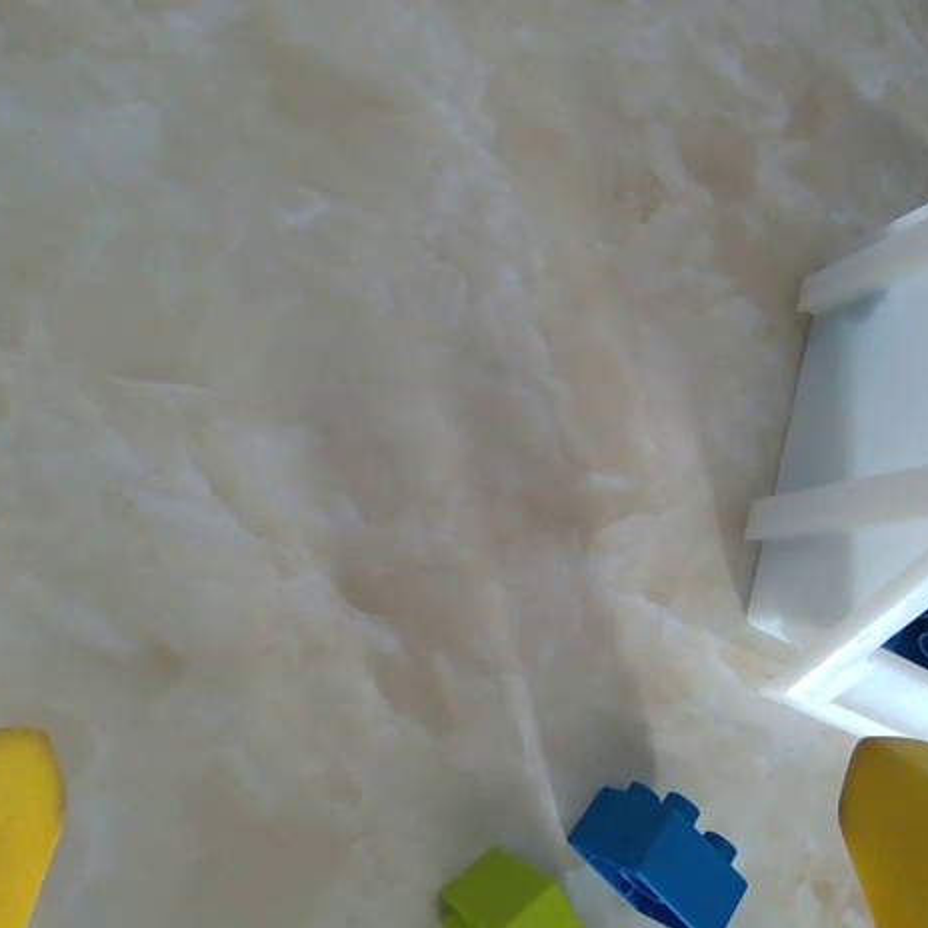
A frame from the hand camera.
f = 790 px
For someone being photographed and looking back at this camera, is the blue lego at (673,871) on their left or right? left
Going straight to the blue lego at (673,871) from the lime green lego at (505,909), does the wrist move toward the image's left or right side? right
